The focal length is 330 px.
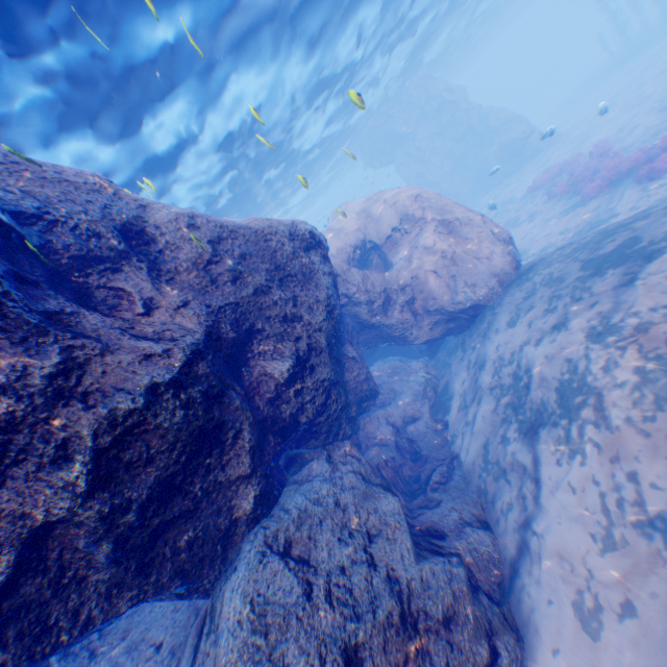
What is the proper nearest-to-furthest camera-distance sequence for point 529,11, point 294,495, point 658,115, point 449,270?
point 294,495 → point 449,270 → point 658,115 → point 529,11

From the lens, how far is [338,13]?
13.8 meters

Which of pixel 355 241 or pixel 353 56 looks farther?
pixel 353 56

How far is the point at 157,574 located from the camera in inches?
143

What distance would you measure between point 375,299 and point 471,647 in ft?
24.7

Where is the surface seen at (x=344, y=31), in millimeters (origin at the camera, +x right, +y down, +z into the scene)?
(506, -13952, 15422)

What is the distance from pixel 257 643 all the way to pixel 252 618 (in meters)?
0.21

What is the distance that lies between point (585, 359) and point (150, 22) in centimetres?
1192

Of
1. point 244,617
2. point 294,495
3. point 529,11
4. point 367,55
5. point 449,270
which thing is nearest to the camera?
point 244,617

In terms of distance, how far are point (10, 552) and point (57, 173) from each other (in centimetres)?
477

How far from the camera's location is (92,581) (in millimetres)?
3180

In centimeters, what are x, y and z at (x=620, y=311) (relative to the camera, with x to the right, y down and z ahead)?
(462, -36, 536)

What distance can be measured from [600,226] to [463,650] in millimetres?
13111

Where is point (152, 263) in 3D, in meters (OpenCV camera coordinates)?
(-2.76, -1.07, 5.09)

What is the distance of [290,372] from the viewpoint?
558 centimetres

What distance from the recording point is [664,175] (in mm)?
11445

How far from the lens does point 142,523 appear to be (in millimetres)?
3395

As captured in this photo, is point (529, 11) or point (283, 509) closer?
point (283, 509)

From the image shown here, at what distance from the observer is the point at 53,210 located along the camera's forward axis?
13.9ft

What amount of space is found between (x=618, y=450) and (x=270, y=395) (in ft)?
16.0

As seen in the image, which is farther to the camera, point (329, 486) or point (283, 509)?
point (329, 486)

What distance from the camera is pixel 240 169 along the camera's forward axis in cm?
1912

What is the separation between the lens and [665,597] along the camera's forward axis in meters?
3.46
